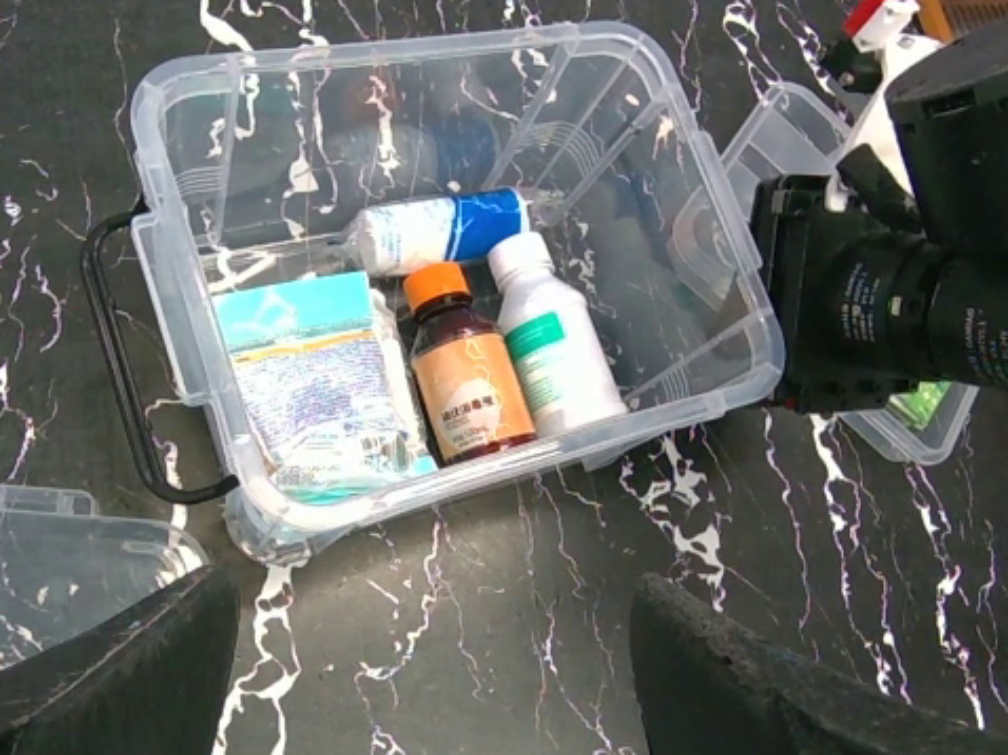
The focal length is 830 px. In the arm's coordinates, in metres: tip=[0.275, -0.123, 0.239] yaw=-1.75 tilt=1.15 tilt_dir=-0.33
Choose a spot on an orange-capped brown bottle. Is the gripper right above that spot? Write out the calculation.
Orange-capped brown bottle: at (460, 357)
Where the gripper would land: (272, 652)
Gap right in the picture: about 0.069 m
Gap up in the picture: about 0.127 m
Picture right, in the arm's axes = (cos(yaw), sin(yaw)) = (cos(-1.75), sin(-1.75)) = (-0.178, -0.984)
Picture up, in the arm's axes = (-sin(yaw), cos(yaw)) = (0.984, -0.178)
Move = gap right * picture right + gap up * picture up = 0.069 * (-0.178, -0.984) + 0.127 * (0.984, -0.178) = (0.113, -0.091) m
New position = tip + move = (0.275, -0.123) + (0.113, -0.091) = (0.388, -0.214) m
Distance to move = sqrt(0.113^2 + (-0.091)^2) = 0.145 m
Lined up (within 0.02 m)? 0.145 >= 0.02, so no
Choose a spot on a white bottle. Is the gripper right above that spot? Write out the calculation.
White bottle: at (545, 321)
Where the gripper would land: (272, 652)
Gap right in the picture: about 0.110 m
Gap up in the picture: about 0.150 m
Picture right, in the arm's axes = (cos(yaw), sin(yaw)) = (cos(-1.75), sin(-1.75)) = (-0.178, -0.984)
Picture up, in the arm's axes = (-sin(yaw), cos(yaw)) = (0.984, -0.178)
Move = gap right * picture right + gap up * picture up = 0.110 * (-0.178, -0.984) + 0.150 * (0.984, -0.178) = (0.128, -0.135) m
New position = tip + move = (0.275, -0.123) + (0.128, -0.135) = (0.403, -0.258) m
Distance to move = sqrt(0.128^2 + (-0.135)^2) = 0.186 m
Lined up (within 0.02 m)? 0.186 >= 0.02, so no
